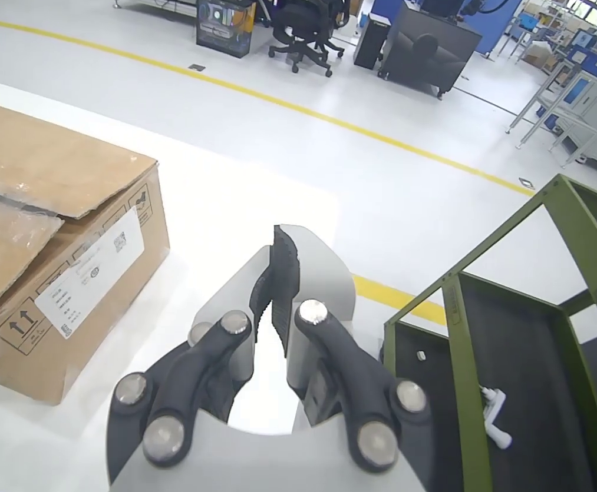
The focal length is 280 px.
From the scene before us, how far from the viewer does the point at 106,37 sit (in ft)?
7.34

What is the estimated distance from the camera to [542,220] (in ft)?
6.79

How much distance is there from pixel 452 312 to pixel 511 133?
3.37 meters

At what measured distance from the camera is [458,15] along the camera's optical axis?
2.95 metres

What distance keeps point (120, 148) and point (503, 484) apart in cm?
82.4

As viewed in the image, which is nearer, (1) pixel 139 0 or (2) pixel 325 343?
(2) pixel 325 343

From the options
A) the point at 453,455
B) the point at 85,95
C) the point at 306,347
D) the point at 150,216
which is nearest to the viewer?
the point at 306,347

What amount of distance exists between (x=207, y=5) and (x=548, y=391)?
11.014 feet

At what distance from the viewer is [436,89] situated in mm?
3417

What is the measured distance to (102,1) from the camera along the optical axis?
9.192 feet

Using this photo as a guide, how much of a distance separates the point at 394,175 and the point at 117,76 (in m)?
2.05

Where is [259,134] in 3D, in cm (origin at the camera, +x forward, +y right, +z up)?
(183.4, -27.1, 72.1)

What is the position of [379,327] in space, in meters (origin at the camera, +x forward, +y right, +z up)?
(1.141, 0.314, -0.329)

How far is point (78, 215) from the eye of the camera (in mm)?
224

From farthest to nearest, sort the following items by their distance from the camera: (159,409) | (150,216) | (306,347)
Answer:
1. (150,216)
2. (306,347)
3. (159,409)

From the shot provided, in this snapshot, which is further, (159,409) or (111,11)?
(111,11)

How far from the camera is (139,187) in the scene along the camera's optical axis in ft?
0.91

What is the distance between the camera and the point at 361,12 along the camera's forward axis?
433.7 centimetres

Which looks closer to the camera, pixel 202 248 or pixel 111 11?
pixel 202 248

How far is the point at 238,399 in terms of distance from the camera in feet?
1.05

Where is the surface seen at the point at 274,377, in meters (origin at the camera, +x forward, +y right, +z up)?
(0.348, -0.033, -0.166)

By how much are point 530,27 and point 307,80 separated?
6034mm

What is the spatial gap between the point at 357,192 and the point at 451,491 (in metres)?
1.36
